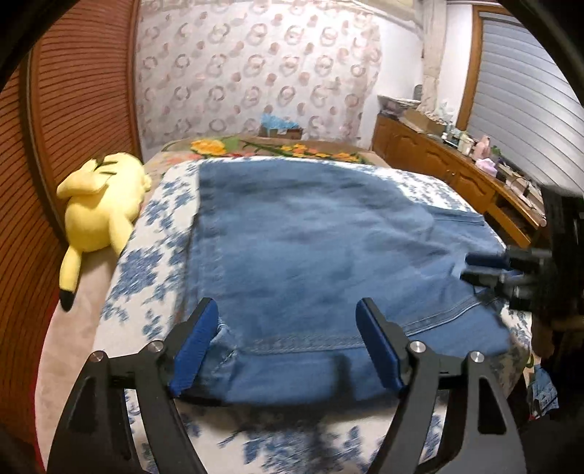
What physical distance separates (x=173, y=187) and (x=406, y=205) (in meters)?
0.333

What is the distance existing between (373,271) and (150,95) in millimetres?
2236

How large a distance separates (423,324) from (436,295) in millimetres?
38

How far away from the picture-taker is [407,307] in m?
0.157

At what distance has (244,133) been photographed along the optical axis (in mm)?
1890

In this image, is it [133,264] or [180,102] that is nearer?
[133,264]

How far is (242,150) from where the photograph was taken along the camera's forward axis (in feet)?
3.820

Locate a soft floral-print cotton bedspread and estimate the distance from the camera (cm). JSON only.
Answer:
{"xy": [153, 263], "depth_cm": 20.3}

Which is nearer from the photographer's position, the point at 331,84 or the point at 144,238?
the point at 144,238

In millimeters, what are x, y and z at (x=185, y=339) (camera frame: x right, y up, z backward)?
(-39, -36, -75)

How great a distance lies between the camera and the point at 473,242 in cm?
26.5

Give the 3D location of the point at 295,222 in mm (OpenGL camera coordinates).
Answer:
(8, 20, -206)

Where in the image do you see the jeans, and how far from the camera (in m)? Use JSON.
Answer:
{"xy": [310, 248], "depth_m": 0.191}

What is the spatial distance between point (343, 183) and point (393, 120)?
2120 millimetres

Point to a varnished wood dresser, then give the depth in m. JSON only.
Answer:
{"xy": [449, 171], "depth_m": 1.257}

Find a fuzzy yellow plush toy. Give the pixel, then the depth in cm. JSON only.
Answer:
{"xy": [99, 208], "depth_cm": 37.3}

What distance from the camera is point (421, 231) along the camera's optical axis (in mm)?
223

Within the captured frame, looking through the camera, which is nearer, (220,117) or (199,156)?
(199,156)

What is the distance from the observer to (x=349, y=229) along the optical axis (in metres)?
0.211

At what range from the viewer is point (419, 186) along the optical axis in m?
0.436

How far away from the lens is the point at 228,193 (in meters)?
0.209
